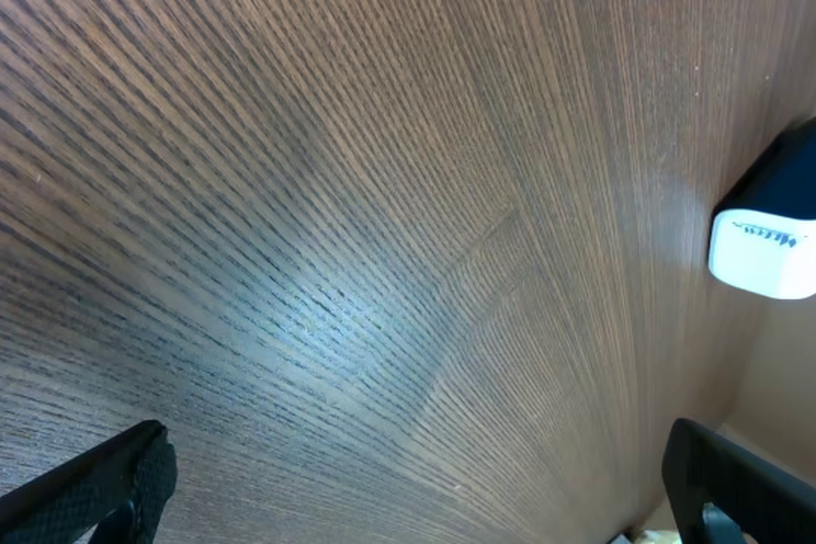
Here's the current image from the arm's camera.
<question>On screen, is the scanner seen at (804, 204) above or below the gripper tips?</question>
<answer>above</answer>
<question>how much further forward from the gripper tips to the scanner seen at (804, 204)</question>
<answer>19.2 cm</answer>
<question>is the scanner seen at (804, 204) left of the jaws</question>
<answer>no</answer>
